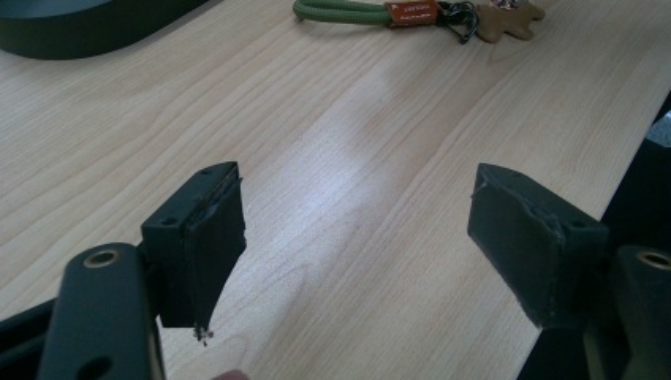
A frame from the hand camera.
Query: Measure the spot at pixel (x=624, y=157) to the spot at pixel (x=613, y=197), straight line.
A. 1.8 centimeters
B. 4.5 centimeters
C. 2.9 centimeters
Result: C
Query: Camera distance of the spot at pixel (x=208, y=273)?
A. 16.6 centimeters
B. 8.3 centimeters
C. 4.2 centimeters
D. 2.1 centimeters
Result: B
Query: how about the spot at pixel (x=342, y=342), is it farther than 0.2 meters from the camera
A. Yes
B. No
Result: B
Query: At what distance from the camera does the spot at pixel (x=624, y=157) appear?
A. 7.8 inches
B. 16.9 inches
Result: A
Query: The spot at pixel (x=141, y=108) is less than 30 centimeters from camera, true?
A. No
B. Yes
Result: B
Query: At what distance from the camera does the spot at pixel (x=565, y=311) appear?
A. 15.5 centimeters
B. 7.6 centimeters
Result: B
